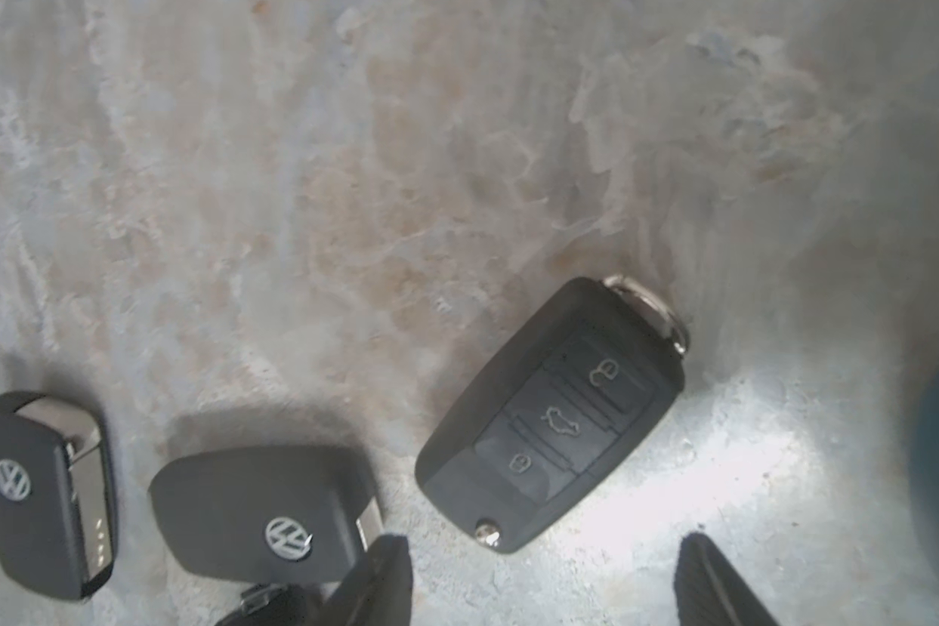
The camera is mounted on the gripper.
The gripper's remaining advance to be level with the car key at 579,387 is 2.2 centimetres.
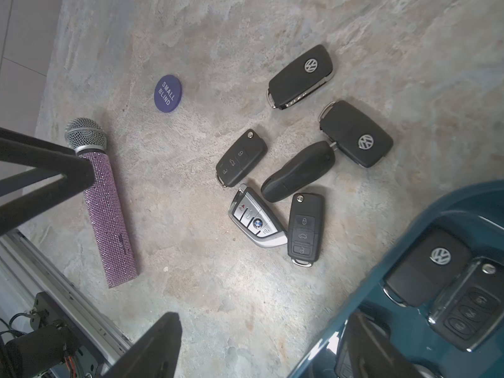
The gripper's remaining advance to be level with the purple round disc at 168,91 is 27.9 centimetres.
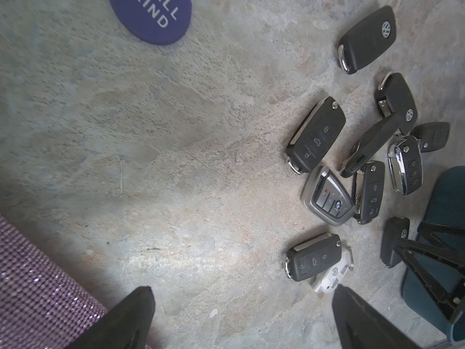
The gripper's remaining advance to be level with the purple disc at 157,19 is 8.6 centimetres.
